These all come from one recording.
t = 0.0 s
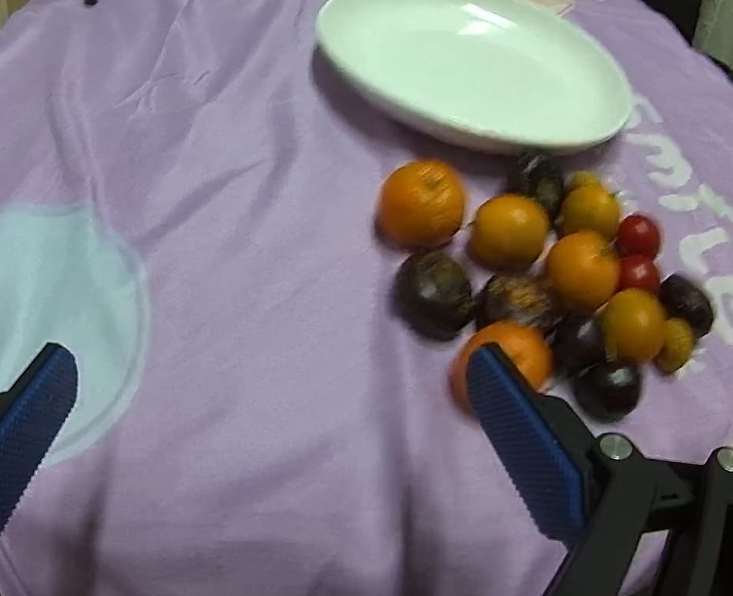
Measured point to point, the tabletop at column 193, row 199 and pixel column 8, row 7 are 1.409 meters apart.
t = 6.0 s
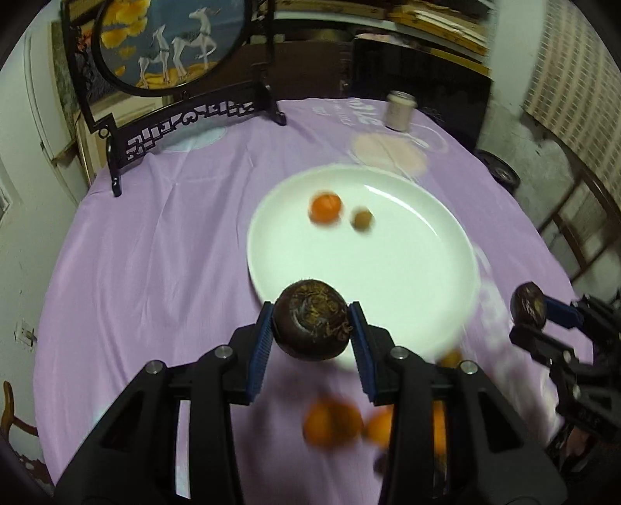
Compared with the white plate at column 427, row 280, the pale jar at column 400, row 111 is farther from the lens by 0.205 meters.
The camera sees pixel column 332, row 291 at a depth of 0.115 meters.
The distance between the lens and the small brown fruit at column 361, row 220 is 0.270 meters.
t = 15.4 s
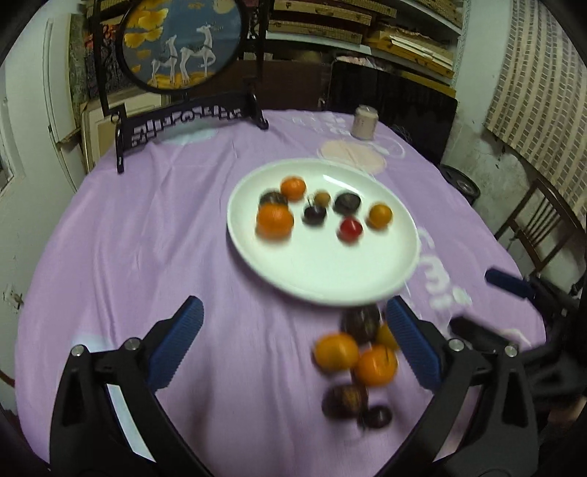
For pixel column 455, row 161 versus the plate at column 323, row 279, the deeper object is pixel column 455, row 161.
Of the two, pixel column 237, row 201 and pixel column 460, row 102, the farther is pixel column 460, row 102.
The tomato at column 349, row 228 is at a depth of 0.278 meters.
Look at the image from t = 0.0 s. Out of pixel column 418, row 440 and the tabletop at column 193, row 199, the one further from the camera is the tabletop at column 193, row 199.
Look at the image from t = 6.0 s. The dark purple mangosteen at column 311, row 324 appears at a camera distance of 0.100 meters.
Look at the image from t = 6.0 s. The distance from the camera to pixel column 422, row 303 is 0.226 meters.
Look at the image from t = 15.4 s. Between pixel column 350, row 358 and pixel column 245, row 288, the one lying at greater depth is pixel column 245, row 288.
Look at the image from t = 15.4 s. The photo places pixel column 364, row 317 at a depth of 0.194 meters.
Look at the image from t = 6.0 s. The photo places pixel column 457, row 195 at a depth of 0.345 meters.
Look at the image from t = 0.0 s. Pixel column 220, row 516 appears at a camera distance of 0.155 meters.
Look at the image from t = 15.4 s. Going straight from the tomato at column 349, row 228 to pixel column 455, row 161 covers 1.669 meters.
